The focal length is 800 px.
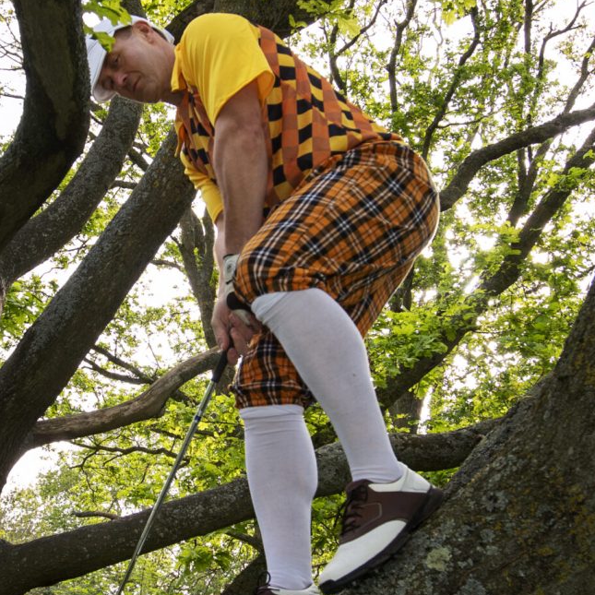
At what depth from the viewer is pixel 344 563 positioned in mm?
1678

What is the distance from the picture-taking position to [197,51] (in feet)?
7.50

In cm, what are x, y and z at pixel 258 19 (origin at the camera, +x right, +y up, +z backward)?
(-21, 149, -428)

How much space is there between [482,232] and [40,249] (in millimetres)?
6602

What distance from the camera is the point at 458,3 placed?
4845 millimetres

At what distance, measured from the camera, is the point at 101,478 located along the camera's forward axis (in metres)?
11.8

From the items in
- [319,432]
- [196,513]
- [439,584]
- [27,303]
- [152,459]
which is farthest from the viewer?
[152,459]

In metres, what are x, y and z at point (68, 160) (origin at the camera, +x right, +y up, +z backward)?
(-0.71, 0.42, -2.46)

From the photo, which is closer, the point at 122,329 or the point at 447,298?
the point at 447,298

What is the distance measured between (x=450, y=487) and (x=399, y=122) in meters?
7.74

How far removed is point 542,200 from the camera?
33.5 feet

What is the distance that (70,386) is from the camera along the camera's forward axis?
11.6 m

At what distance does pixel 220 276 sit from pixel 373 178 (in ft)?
2.07

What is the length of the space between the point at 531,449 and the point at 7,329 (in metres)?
8.52

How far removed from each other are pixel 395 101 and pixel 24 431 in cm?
824

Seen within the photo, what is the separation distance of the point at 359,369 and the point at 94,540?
2469 millimetres

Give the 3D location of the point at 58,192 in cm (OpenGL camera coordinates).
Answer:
(-201, 88, -670)

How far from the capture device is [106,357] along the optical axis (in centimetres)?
1195

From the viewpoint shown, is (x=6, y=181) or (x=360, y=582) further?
(x=6, y=181)

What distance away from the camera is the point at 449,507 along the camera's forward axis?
1685 millimetres

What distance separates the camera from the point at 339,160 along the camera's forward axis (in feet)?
7.15

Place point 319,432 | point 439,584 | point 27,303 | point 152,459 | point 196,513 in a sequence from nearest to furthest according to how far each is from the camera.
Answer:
point 439,584, point 196,513, point 319,432, point 27,303, point 152,459

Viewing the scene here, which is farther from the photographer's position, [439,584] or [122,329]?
[122,329]
